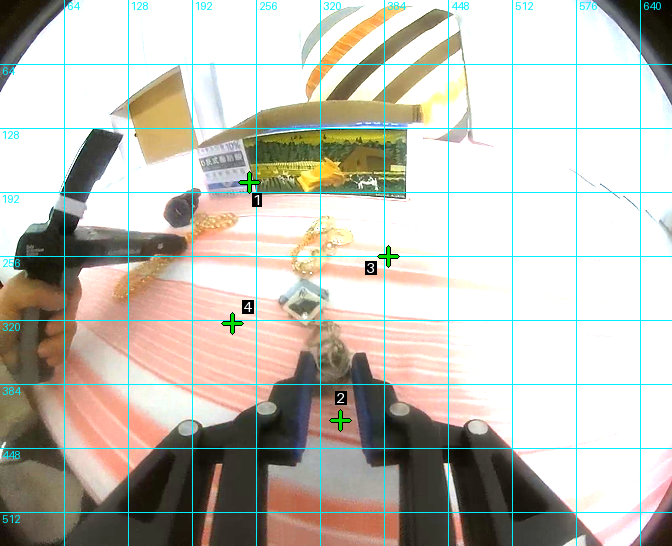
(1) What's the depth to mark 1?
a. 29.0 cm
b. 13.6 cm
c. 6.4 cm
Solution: a
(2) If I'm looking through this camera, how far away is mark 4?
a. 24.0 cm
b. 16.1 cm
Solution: b
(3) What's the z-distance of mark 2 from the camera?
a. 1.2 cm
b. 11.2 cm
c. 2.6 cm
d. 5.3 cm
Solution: b
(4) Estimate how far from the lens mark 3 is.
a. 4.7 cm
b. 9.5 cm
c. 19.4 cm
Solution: c
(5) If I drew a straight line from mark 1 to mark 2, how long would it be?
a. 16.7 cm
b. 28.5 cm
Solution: b
